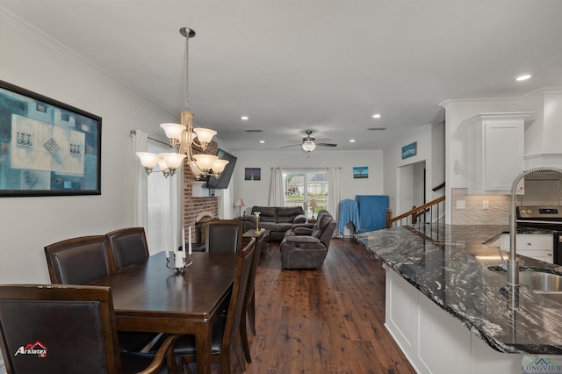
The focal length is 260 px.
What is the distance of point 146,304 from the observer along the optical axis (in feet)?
4.56

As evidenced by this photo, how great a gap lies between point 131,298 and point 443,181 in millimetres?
4674

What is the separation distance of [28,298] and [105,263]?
1171mm

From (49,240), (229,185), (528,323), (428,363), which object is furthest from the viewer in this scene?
(229,185)

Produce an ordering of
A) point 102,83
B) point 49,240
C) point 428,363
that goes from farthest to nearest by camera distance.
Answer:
point 102,83 > point 49,240 > point 428,363

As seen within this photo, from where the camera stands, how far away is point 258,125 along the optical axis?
4602mm

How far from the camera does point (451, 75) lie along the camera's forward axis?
2594 millimetres

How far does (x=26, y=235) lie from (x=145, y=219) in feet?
4.01

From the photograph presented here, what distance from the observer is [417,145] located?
496 cm

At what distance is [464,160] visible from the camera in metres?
3.39

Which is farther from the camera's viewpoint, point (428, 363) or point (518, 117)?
point (518, 117)

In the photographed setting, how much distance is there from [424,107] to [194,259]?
3575 mm

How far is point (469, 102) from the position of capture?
132 inches

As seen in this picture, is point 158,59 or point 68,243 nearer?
point 68,243

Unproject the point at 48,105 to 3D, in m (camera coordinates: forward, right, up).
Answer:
(2.00, -1.82, 0.64)

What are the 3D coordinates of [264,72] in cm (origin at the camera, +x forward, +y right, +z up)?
(253, -16, 114)

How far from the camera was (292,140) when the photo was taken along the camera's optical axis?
5746 millimetres

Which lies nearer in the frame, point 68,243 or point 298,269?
point 68,243

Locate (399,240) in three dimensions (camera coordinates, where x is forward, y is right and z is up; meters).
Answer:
(2.42, 1.12, -0.51)

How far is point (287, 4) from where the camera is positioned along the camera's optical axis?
1603 mm

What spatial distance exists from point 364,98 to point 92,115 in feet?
9.89

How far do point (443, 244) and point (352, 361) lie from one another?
128 cm

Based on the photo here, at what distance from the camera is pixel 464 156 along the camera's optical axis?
3393 millimetres
